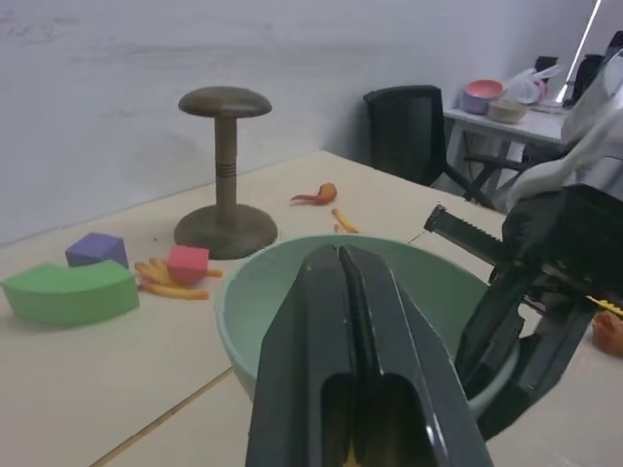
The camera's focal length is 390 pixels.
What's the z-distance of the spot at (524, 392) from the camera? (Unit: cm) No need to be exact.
14 centimeters

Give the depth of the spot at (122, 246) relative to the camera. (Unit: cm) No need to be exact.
45 centimeters

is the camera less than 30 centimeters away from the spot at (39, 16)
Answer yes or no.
No

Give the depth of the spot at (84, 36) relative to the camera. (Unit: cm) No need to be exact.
48 centimeters

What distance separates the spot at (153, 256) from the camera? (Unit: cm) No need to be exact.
51 centimeters

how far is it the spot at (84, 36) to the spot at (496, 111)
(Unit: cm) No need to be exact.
108 centimeters

